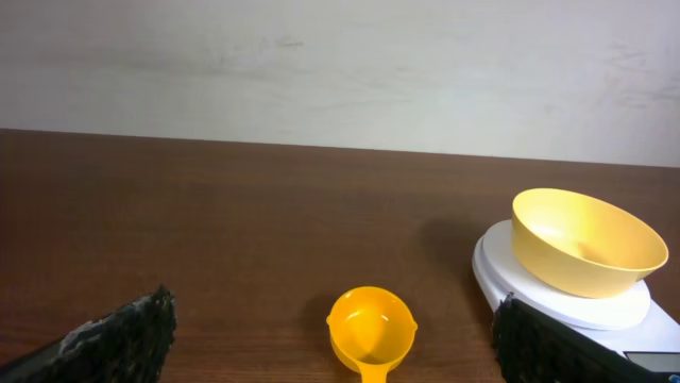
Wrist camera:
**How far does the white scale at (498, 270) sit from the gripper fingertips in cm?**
Looks like 27.1 centimeters.

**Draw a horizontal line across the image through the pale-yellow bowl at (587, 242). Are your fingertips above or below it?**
In the image, the fingertips are below the pale-yellow bowl at (587, 242).

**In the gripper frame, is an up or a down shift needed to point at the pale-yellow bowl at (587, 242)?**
You'd move down.

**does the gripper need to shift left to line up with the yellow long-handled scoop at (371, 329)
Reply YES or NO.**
NO

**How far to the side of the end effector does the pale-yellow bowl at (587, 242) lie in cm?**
24.8 centimeters to the right, approximately.

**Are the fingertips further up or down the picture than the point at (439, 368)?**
In the picture, the fingertips appear further up.

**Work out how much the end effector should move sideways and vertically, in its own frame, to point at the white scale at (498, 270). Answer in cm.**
You'd move 14.7 centimeters to the right and 13.4 centimeters down.

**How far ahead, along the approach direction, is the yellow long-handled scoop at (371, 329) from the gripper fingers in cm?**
Roughly 13.2 centimeters ahead of the tips.

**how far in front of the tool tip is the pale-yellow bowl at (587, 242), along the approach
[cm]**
The pale-yellow bowl at (587, 242): 21.6 centimeters.

